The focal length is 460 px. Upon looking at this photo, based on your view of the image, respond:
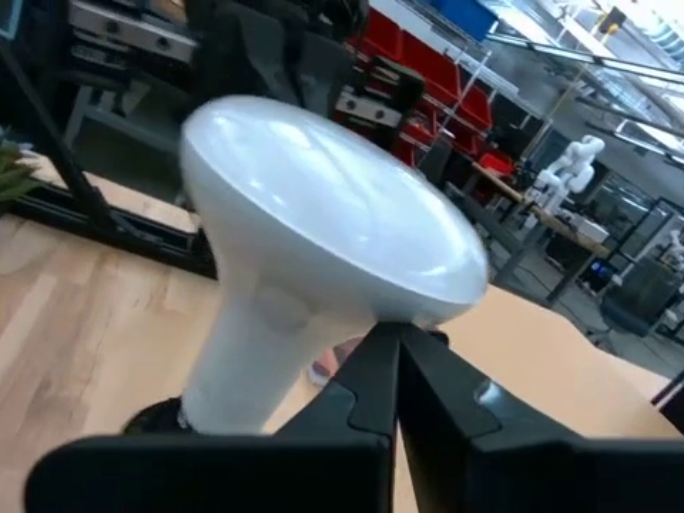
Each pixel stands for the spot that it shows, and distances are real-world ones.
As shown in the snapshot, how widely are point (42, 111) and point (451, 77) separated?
129.37 inches

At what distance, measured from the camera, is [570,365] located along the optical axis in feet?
3.59

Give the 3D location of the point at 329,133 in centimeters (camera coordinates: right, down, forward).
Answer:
(-0.4, -3.7, 13.7)

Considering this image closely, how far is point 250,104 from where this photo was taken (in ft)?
0.43

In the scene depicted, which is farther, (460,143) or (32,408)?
(460,143)

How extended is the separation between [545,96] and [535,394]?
460.3 centimetres

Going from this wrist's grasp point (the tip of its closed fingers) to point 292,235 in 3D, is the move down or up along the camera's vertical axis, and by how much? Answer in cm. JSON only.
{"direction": "up", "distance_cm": 2.4}

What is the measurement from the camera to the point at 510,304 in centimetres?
126.3

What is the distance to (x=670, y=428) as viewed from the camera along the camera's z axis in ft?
3.57

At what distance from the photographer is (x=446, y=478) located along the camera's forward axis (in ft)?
0.22

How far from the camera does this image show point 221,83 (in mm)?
208

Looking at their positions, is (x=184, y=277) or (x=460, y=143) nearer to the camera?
(x=184, y=277)

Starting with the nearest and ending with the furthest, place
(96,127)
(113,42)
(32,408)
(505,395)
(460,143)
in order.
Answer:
(505,395) < (113,42) < (32,408) < (96,127) < (460,143)

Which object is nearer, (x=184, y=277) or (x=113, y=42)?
(x=113, y=42)

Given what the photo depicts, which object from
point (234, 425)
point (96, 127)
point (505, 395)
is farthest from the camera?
point (96, 127)

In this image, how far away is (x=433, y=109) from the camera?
3464 mm

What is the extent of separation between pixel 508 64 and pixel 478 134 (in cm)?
138.0

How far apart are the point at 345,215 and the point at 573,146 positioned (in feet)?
11.13

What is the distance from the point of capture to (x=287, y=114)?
5.28 inches

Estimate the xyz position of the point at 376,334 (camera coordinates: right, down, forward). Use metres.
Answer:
(0.007, 0.016, 0.097)

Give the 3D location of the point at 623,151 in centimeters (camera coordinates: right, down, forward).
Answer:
(304.5, -113.3, 490.9)

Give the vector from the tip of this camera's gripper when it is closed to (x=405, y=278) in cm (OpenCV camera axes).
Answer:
(0.3, -1.4, 0.3)

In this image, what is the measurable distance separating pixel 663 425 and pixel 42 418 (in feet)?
4.15

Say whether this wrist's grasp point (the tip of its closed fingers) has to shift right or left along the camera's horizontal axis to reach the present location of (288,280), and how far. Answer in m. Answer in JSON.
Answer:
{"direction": "left", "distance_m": 0.026}

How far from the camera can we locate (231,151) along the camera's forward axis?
114 millimetres

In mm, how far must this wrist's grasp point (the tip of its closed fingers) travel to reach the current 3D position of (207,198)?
56

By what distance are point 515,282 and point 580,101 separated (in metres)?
2.35
